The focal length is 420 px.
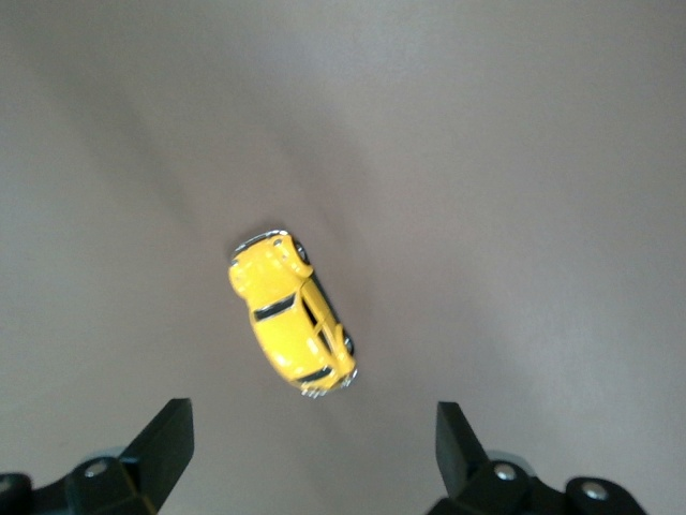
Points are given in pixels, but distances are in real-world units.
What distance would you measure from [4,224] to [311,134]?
221mm

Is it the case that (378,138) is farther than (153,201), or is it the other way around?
(153,201)

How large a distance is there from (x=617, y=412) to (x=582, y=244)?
117 mm

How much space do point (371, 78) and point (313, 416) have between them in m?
0.224

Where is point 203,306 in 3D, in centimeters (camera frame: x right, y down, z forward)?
(-9.6, 3.2, 28.0)

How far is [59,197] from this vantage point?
27.1 cm

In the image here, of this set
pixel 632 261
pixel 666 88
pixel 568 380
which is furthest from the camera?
pixel 568 380

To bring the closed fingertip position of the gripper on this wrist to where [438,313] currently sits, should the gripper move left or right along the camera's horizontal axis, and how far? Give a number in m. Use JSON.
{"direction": "right", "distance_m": 0.070}

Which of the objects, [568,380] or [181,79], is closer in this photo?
[181,79]

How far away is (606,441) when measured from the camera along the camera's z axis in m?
0.271

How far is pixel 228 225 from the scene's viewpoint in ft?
0.864

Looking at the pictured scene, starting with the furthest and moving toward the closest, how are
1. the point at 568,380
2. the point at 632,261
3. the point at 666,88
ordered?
the point at 568,380
the point at 632,261
the point at 666,88

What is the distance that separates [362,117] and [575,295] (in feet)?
0.543

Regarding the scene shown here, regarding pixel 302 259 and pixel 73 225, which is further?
pixel 73 225

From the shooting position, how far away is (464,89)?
0.227 m

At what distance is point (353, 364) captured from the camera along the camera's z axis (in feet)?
0.868

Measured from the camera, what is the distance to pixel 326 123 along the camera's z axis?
24.0 centimetres

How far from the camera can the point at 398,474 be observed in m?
0.297

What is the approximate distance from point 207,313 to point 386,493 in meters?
0.184

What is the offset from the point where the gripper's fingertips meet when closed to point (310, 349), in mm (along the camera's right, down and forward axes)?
(-10, -7, 79)

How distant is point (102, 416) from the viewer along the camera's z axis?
0.313 meters

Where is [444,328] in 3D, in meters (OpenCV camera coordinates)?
(0.063, 0.044, 0.264)

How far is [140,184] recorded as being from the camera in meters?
0.262

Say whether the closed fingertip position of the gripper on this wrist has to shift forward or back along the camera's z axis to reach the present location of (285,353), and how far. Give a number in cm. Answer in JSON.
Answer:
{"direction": "forward", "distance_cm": 8.0}

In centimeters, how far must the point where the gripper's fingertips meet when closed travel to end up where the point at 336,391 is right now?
12.5

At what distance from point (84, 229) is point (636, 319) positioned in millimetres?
356

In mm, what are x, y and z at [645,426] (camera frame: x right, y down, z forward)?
(194, 108, 266)
